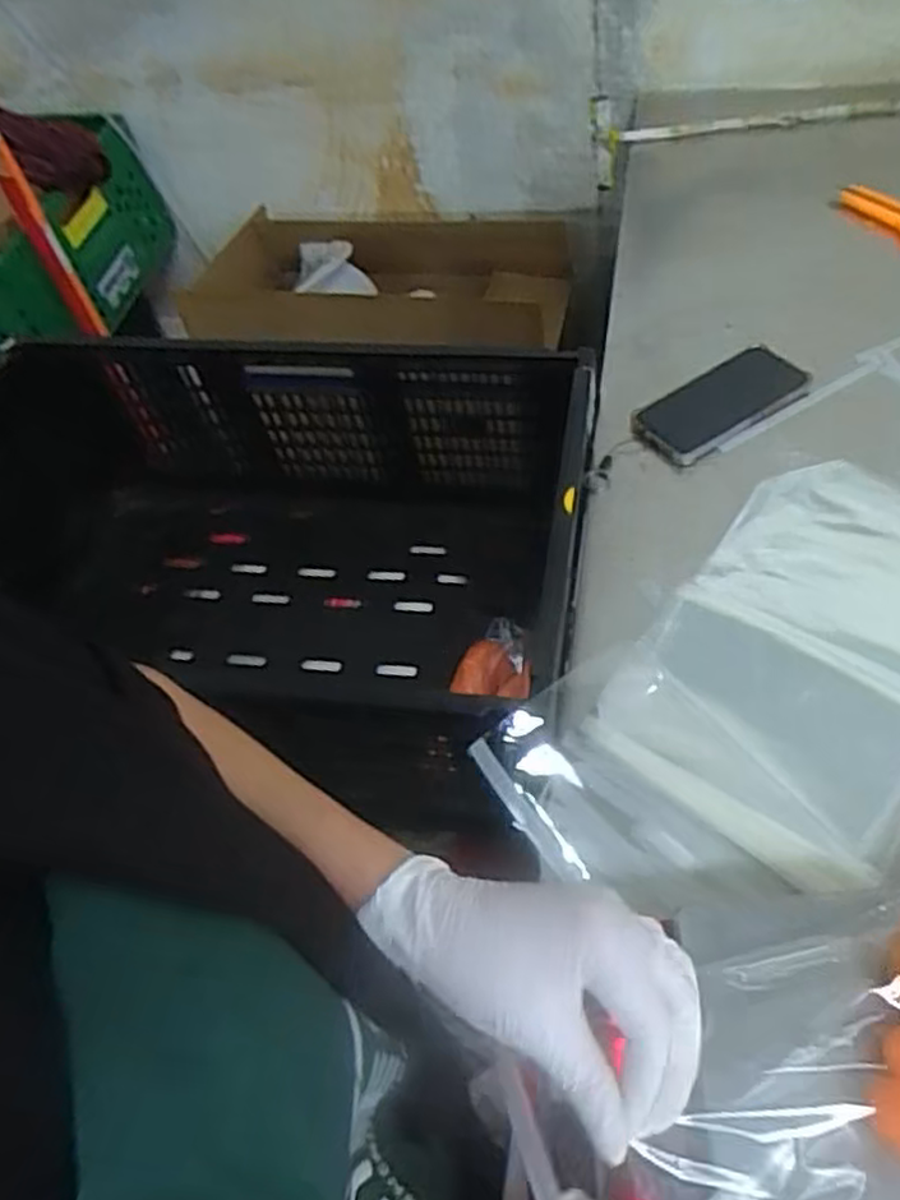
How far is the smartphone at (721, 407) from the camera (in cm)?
79.8
